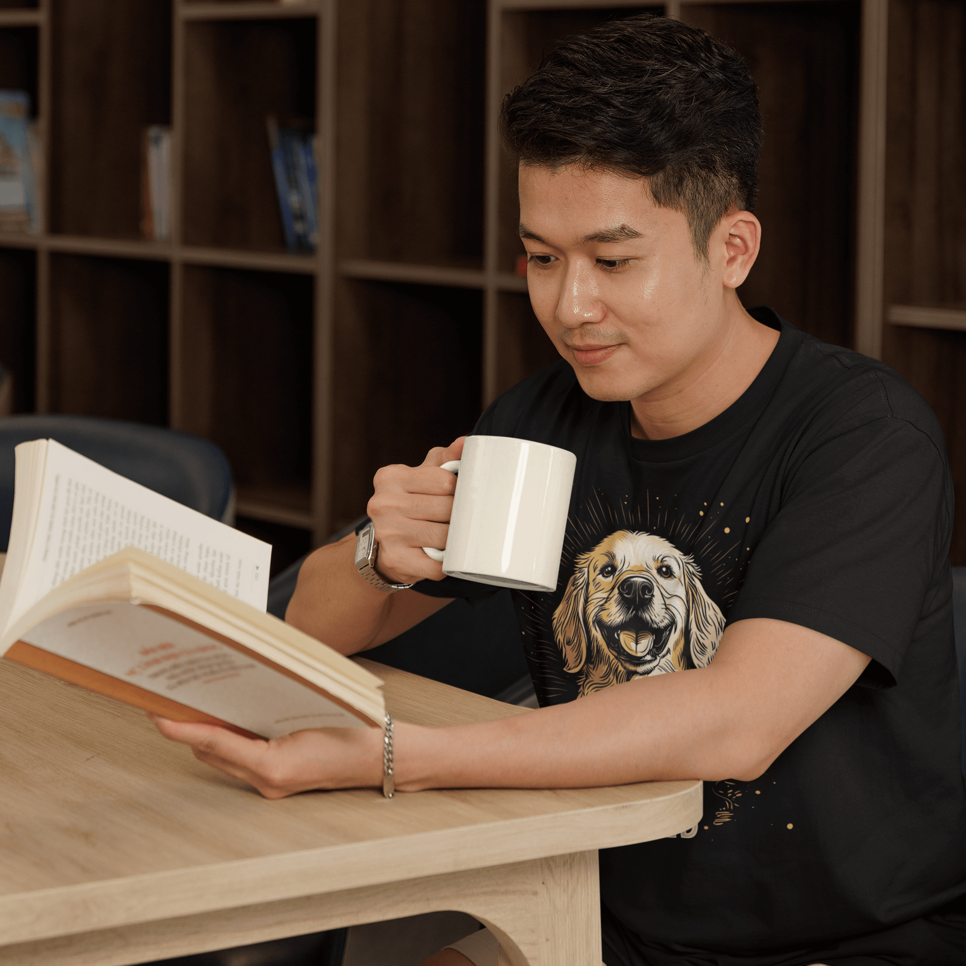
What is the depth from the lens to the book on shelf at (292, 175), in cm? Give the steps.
Edges: (289, 126), (305, 251)
Physical span parallel to the image plane: about 18.1 cm
Span in the image = sqrt((305 - 289)^2 + (251 - 126)^2) = 126 px
Focal length: about 2470 px
Depth = focal length * physical span / span in the image = 2470 * 18.1 / 126 = 354.8 cm
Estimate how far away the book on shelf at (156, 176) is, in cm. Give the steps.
Edges: (157, 125), (155, 239)
Physical span parallel to the image plane: about 18.4 cm
Span in the image = sqrt((157 - 155)^2 + (239 - 125)^2) = 114 px
Depth = focal length * physical span / span in the image = 2470 * 18.4 / 114 = 398.7 cm
